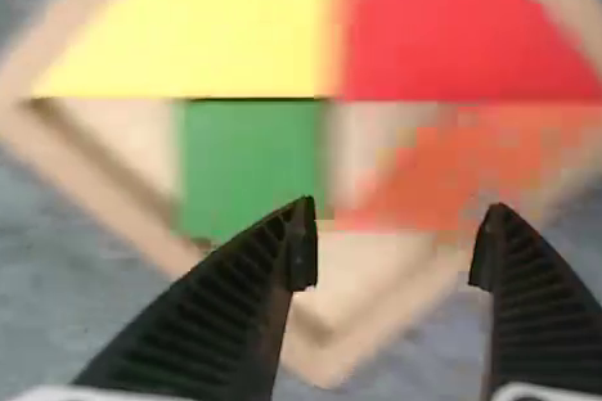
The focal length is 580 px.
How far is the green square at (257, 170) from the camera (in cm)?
14.1
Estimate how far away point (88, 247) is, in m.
0.16
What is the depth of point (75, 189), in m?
0.14
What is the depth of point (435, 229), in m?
0.15
